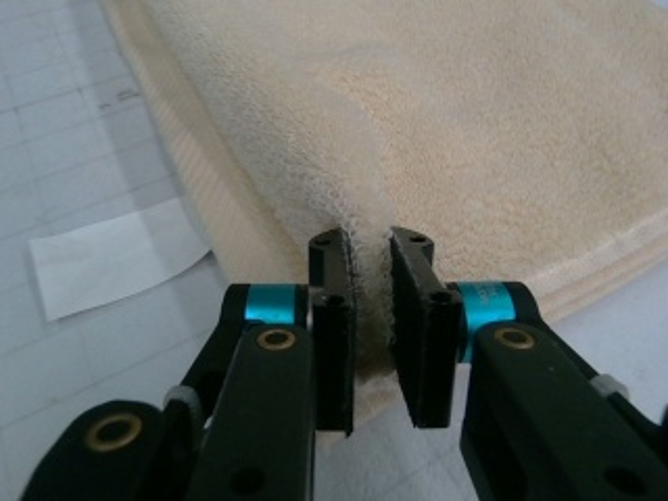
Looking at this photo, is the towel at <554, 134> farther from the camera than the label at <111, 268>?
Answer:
yes
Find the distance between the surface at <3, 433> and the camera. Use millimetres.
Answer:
Approximately 109 millimetres.
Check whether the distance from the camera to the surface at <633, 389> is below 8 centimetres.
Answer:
no
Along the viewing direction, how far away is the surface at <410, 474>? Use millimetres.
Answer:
It's roughly 112 millimetres from the lens.
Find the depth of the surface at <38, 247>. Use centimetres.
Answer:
I'd say 13.6 centimetres.
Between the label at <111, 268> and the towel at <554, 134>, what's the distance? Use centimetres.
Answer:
I get 14.9 centimetres.
